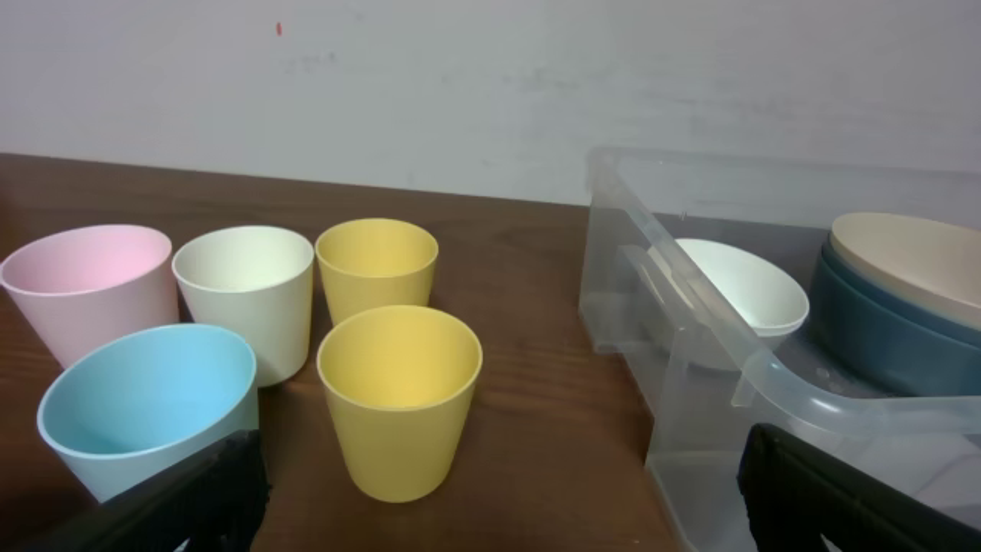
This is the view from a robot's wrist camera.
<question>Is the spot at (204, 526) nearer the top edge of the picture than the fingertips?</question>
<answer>no</answer>
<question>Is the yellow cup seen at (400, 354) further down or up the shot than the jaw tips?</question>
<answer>up</answer>
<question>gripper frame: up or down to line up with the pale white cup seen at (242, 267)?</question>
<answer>down</answer>
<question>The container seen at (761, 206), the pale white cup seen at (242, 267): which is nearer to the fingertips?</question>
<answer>the pale white cup</answer>
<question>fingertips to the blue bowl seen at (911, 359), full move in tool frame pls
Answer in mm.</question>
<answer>286 millimeters to the right; 127 millimeters down; 208 millimeters forward</answer>
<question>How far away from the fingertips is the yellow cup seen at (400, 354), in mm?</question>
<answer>185 millimeters</answer>
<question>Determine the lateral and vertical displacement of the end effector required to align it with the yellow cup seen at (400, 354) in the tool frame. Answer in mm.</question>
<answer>51 millimeters to the left; 86 millimeters down</answer>
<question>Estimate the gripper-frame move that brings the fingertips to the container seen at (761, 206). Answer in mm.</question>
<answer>217 millimeters to the right; 53 millimeters down; 316 millimeters forward</answer>
